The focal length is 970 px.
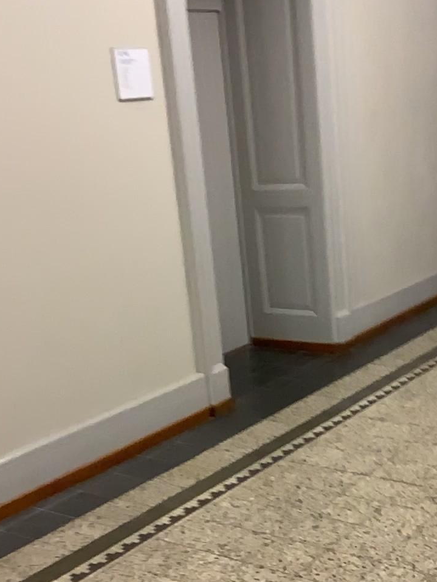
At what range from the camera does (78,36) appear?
4.04 metres

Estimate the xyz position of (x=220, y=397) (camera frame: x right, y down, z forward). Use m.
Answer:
(0.01, 0.53, 4.82)

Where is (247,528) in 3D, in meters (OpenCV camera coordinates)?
(0.10, 0.85, 3.45)

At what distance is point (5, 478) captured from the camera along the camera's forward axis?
12.5 feet

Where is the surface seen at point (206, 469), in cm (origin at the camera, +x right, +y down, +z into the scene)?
(-5, 74, 403)

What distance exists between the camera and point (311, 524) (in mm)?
3438

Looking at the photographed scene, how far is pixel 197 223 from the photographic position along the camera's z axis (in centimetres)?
466

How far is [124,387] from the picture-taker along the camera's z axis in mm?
4356

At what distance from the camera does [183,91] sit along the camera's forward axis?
4520mm

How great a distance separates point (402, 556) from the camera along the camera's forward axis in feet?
10.3

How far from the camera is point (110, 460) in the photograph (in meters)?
4.23

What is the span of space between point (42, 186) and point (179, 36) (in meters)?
1.08

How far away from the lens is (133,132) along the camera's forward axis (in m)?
4.32
